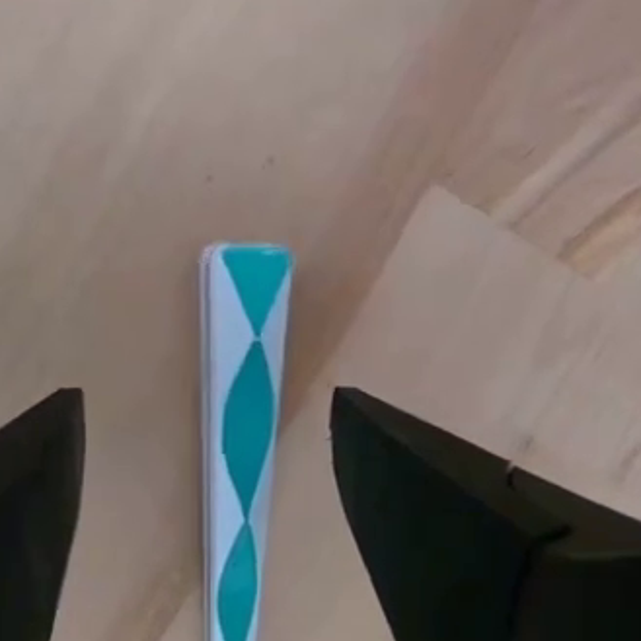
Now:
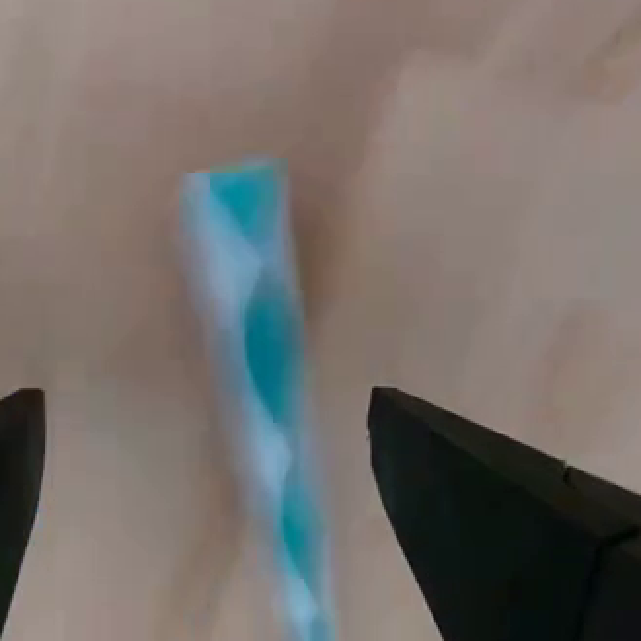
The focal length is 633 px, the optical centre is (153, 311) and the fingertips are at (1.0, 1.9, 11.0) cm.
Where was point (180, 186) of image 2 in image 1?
[199, 251]
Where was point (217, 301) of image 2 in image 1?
[210, 361]
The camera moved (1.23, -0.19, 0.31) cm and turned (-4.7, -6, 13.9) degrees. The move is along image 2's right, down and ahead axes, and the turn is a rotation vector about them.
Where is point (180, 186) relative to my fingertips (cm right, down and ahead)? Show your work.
Match in image 1: (199, 251)
Lens distortion: small
Corrected for the turn = (199, 251) rotated by (4.7, 6, -13.9) degrees = (244, 180)
Shift in x = 244 - 180 = 64 px
Pixels from centre = 244 - 153 = 91 px
Depth = (focal length * move right - pixels from centre * move ahead) / shift = (633 * 1.23 - 91 * 0.31) / 64 = (778.59 - 28.21) / 64 = 750.38 / 64 = 11.7 cm
Right of the camera = (x - centre x) * depth / focal length = (180 - 153) * 11.7 / 633 = 0.5 cm
Down from the camera = (y - centre y) * depth / focal length = (186 - 311) * 11.7 / 633 = -2.3 cm
From the fingertips = (right, down, depth) - fingertips = (0.5, -2.3, 11.7) - (1.0, 1.9, 11.0) = (-0.5, -4.2, 0.7) cm
Would the fingertips close on that exact spot? no
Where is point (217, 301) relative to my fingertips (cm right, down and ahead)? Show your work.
Match in image 1: (210, 361)
Lens distortion: small
Corrected for the turn = (210, 361) rotated by (4.7, 6, -13.9) degrees = (281, 286)
Shift in x = 281 - 217 = 64 px
Pixels from centre = 281 - 153 = 128 px
Depth = (focal length * move right - pixels from centre * move ahead) / shift = (633 * 1.23 - 128 * 0.31) / 64 = (778.59 - 39.68) / 64 = 738.91 / 64 = 11.5 cm
Right of the camera = (x - centre x) * depth / focal length = (217 - 153) * 11.5 / 633 = 1.2 cm
Down from the camera = (y - centre y) * depth / focal length = (301 - 311) * 11.5 / 633 = -0.2 cm
From the fingertips = (right, down, depth) - fingertips = (1.2, -0.2, 11.5) - (1.0, 1.9, 11.0) = (0.2, -2.1, 0.5) cm
Would the fingertips close on that exact spot? maybe
